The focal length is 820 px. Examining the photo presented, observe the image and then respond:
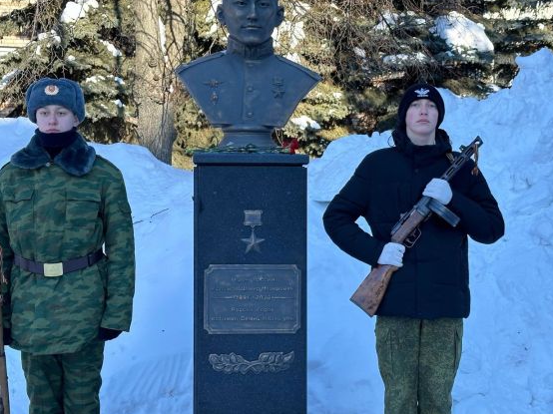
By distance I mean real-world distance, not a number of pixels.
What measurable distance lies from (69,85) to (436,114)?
5.62 ft

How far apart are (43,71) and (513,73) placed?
799 cm

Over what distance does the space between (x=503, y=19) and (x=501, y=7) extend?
21 centimetres

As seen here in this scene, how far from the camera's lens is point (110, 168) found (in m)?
3.95

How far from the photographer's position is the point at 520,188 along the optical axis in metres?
7.05

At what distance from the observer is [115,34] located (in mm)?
14831

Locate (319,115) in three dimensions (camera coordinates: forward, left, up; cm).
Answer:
(1386, -73, 155)

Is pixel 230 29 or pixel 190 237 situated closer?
pixel 230 29

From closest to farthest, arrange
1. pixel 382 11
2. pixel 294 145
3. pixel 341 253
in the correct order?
pixel 294 145 < pixel 341 253 < pixel 382 11

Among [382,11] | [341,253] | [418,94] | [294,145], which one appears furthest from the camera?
[382,11]

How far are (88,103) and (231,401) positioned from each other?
10353mm

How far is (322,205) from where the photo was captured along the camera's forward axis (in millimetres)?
7314

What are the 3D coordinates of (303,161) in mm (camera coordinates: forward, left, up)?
(4148, -139, 232)

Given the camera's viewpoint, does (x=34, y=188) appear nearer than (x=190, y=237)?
Yes

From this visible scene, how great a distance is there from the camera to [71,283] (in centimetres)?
383

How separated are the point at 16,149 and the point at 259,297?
19.0 feet

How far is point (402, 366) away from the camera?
12.2ft

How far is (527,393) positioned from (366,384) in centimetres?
104

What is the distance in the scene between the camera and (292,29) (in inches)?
491

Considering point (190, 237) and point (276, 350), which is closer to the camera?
point (276, 350)

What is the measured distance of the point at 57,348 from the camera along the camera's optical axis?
12.4ft

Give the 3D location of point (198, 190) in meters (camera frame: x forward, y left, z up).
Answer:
(4.08, 0.39, 0.08)

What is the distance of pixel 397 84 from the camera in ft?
47.5
